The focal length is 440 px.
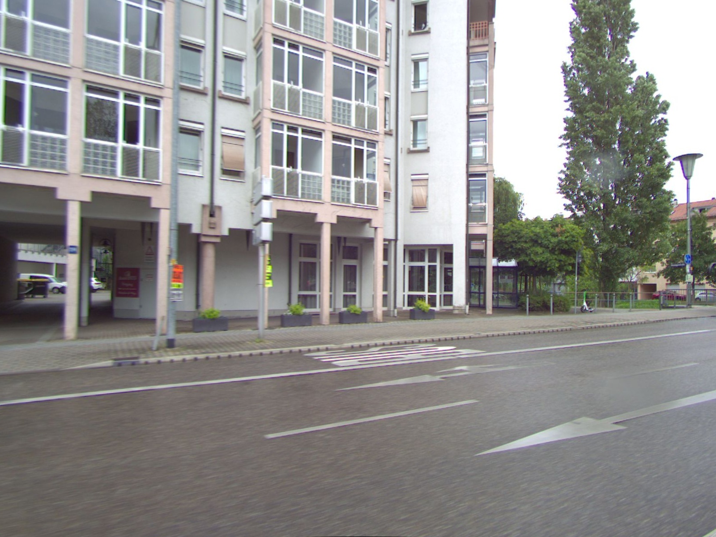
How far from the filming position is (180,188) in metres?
14.4

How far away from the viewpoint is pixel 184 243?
16.5 meters

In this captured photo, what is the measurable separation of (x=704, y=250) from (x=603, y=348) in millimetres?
56882

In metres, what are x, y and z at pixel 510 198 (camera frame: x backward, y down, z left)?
(-46.70, -7.19, -16.20)

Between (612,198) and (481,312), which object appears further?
(612,198)

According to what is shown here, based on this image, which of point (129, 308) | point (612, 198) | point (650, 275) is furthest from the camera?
point (650, 275)

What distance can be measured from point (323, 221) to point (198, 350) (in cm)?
676

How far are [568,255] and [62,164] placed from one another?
20073mm

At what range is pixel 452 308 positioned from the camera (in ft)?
66.5

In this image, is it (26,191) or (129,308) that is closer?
(26,191)

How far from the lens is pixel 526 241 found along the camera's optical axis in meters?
21.5

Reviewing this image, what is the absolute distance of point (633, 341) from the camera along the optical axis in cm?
1152

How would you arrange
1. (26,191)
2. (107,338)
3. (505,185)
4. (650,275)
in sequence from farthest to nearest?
1. (650,275)
2. (505,185)
3. (26,191)
4. (107,338)

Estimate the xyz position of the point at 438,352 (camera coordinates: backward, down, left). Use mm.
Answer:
(-9999, 1846, -1826)

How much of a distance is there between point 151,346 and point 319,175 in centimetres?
787

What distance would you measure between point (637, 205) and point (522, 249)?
15216 millimetres

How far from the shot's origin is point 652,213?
98.0ft

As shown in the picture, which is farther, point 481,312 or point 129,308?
point 481,312

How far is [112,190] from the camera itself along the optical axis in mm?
12338

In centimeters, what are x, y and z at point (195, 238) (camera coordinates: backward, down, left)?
(-1489, -96, 544)

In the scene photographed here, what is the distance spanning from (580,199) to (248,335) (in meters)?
29.1

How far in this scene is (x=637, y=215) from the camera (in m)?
30.6

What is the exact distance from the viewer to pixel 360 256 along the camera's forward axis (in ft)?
66.8
